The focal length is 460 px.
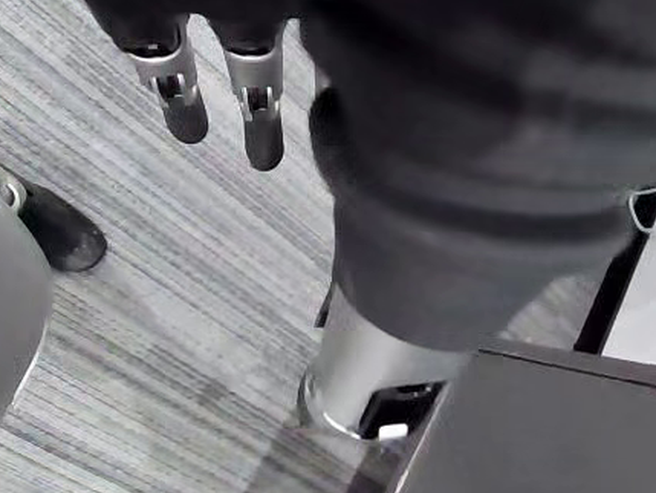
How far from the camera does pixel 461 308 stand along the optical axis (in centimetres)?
7.9

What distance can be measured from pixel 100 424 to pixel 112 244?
0.718 ft

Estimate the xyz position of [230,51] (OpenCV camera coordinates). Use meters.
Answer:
(-0.031, -0.062, 0.143)

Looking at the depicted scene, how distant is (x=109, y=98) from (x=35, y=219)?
17.5 centimetres

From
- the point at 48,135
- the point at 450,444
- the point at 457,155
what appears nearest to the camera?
the point at 457,155

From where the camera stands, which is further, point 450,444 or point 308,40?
point 450,444

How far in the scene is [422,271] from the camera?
0.07m

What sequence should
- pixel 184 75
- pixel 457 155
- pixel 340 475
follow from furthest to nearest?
pixel 340 475
pixel 184 75
pixel 457 155

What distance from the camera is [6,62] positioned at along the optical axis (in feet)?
1.71

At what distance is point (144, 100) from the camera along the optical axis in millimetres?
581

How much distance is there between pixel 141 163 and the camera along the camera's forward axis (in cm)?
58.1

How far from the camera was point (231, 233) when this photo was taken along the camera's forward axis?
0.63m

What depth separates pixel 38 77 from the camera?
532mm

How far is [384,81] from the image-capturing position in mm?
59

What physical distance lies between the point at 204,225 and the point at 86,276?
0.499 feet

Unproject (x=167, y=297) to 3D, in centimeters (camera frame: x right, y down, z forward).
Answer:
(-20.7, 6.6, 59.2)

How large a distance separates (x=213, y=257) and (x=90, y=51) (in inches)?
11.77

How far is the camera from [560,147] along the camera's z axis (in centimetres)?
5.3

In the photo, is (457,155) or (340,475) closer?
(457,155)

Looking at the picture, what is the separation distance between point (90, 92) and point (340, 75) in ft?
1.95

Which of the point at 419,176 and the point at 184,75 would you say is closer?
the point at 419,176

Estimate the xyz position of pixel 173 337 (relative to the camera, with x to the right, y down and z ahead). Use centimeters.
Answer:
(-20.1, 11.8, 59.9)

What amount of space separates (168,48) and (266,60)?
3.0 centimetres
